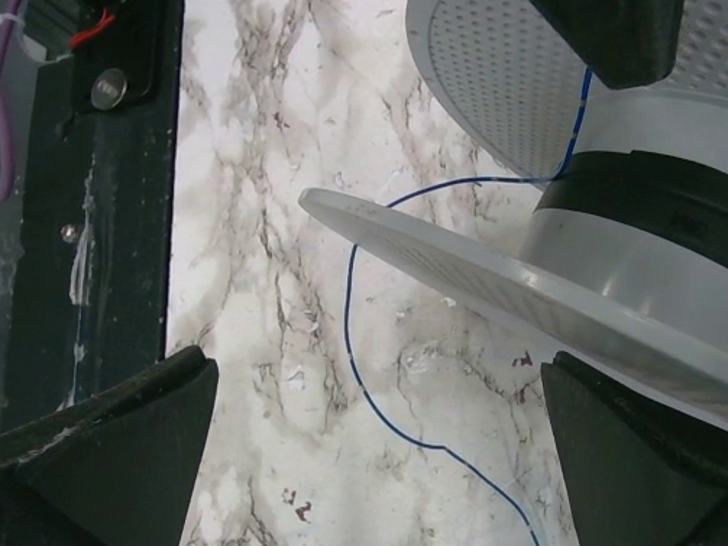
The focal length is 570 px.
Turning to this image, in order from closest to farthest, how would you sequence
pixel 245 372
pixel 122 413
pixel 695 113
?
pixel 122 413, pixel 695 113, pixel 245 372

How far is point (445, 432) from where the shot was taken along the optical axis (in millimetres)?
271

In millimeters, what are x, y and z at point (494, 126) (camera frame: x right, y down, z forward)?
(43, -48, 187)

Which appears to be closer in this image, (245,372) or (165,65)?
(245,372)

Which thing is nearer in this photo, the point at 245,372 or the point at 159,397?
the point at 159,397

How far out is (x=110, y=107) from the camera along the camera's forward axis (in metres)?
0.398

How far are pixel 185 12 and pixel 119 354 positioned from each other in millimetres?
233

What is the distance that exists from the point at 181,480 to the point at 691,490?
4.11 inches

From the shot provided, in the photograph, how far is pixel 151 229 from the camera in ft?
1.209

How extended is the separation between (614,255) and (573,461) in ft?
0.153

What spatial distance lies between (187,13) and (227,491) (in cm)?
31.1

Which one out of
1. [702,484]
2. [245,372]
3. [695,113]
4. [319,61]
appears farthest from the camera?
[319,61]

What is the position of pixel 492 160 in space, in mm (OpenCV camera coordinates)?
(66, -58, 291)

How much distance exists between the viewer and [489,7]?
13.4 cm

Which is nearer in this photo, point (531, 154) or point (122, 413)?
point (122, 413)

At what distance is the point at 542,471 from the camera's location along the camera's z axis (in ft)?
0.822

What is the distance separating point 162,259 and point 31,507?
29.6 cm

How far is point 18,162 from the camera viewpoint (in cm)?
42.7

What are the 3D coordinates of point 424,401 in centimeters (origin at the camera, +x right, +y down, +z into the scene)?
(3.0, 6.4, 27.8)

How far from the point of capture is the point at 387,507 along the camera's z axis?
0.900ft

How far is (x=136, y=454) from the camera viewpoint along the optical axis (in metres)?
0.108

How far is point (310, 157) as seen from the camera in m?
0.333

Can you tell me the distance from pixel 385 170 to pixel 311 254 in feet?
0.203
